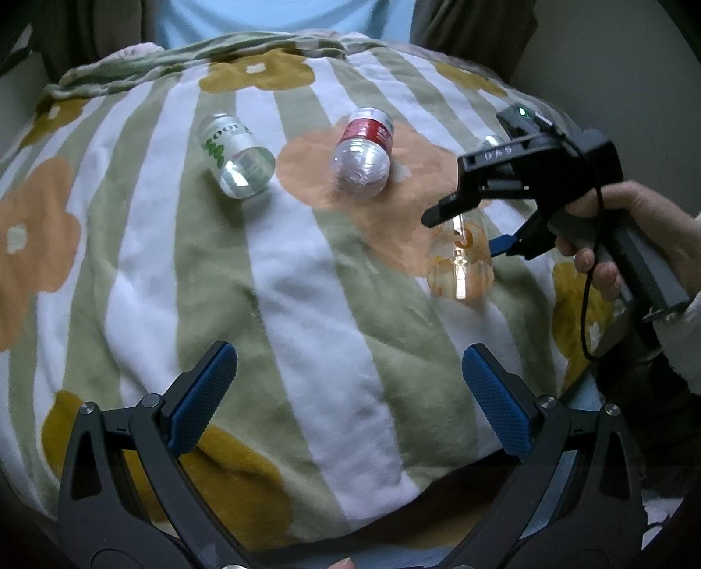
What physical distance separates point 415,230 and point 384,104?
0.294 metres

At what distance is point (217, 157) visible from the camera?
0.737 feet

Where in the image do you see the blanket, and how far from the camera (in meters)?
(292, 113), 0.357 meters

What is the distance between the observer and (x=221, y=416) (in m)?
0.146

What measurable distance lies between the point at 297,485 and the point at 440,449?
0.117 m

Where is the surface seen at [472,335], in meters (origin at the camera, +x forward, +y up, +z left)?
(0.217, -0.059, -0.106)

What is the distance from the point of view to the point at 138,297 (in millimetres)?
174

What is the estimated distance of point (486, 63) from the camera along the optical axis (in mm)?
883

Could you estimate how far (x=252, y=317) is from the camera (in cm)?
18.9

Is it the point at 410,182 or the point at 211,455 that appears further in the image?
the point at 410,182

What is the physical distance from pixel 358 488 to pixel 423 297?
0.170 meters

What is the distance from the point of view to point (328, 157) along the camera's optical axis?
31.3cm

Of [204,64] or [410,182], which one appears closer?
[410,182]

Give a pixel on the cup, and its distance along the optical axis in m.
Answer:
(460, 267), 0.212 m

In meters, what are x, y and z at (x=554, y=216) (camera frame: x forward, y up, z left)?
(0.156, 0.040, -0.150)

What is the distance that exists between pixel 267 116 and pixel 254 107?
0.040 m

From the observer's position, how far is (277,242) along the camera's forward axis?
9.06 inches

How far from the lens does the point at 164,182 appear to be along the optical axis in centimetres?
24.8

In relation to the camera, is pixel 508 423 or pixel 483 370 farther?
pixel 483 370
